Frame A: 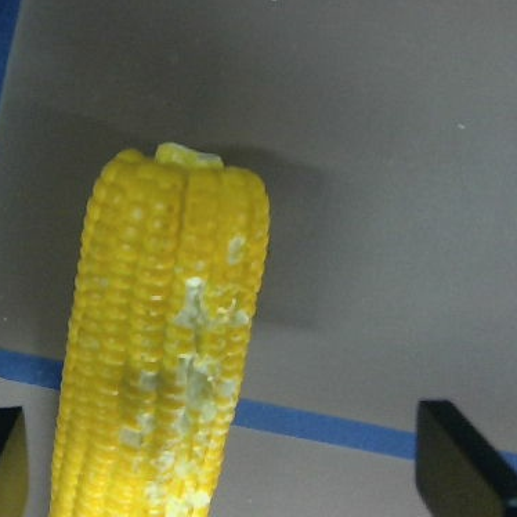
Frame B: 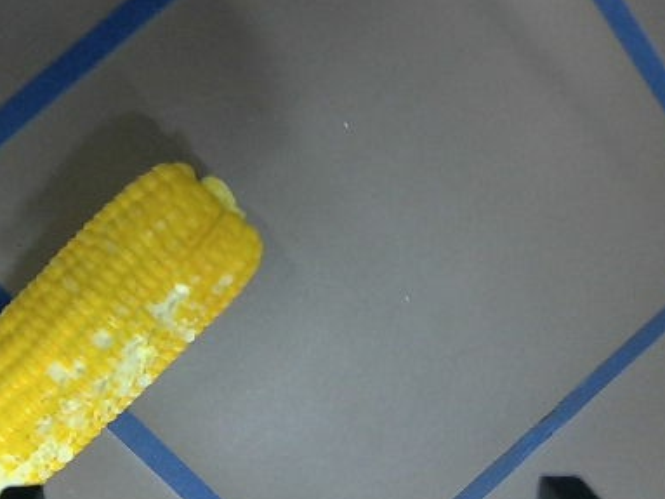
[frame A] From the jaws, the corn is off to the left as seen in the photo.
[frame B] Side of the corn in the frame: left.
